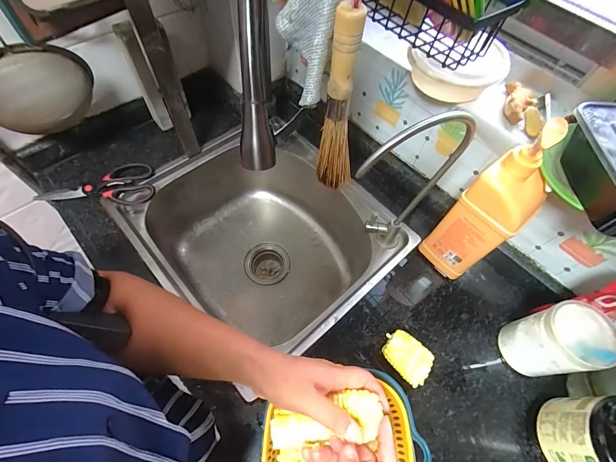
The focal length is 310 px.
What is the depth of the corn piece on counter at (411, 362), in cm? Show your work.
Opposite edges: (385, 335), (428, 375)
True size ≈ 8.6 cm
Apparent size = √((428 - 385)² + (375 - 335)²) = 59 px
Distance = focal length · true size / apparent size = 310 · 8.6 / 59 = 45.2 cm
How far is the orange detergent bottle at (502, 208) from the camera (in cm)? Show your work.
Opposite edges: (567, 124), (434, 268)
True size ≈ 28.4 cm
Apparent size = √((567 - 434)² + (268 - 124)²) = 196 px
Distance = focal length · true size / apparent size = 310 · 28.4 / 196 = 44.9 cm
